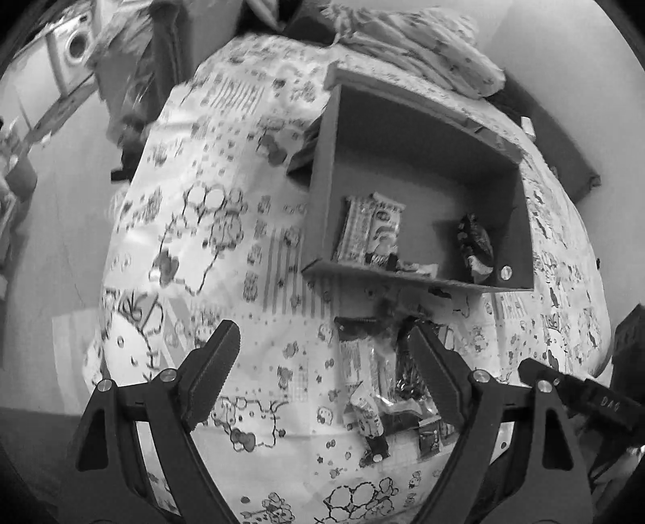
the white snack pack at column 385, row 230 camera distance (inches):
11.1
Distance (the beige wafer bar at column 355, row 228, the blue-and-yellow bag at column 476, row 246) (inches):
6.7
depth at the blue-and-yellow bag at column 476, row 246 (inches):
11.3
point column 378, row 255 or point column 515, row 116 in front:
point column 378, row 255
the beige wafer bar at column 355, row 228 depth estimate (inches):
10.8
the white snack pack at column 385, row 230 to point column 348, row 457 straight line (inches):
9.8
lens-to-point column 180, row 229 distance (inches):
9.5
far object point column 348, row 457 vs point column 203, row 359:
point column 348, row 457
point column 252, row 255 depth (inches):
9.9
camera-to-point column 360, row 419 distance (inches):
7.4
